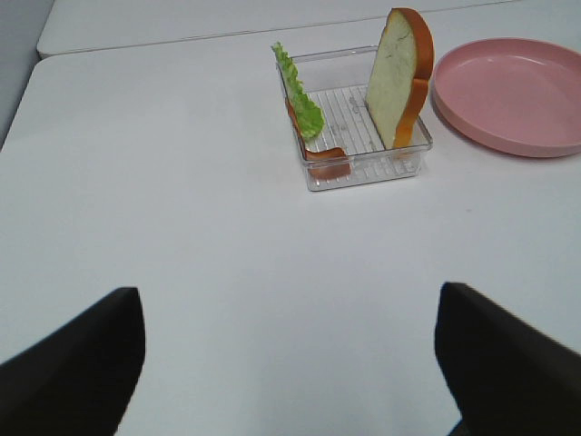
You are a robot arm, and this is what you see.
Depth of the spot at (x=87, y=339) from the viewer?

9.0 cm, roughly.

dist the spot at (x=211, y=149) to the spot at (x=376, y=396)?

About 31.9 cm, straight-line.

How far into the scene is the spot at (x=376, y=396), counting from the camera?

Maybe 33.9 cm.

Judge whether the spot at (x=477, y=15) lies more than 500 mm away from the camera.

yep

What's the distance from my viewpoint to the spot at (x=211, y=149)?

The depth is 52.6 cm.

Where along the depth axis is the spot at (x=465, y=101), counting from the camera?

55.8 cm, roughly.

